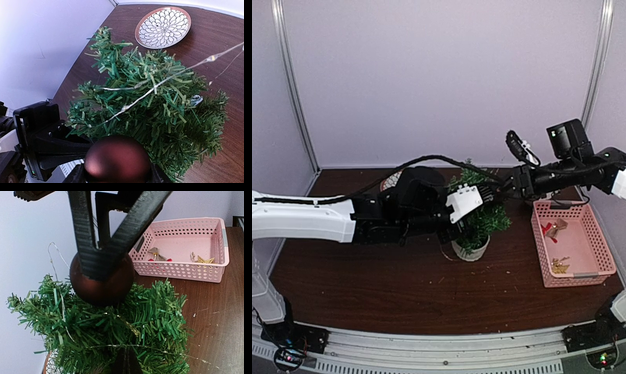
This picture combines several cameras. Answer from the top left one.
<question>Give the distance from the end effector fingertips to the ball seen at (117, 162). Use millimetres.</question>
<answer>approx 19 millimetres</answer>
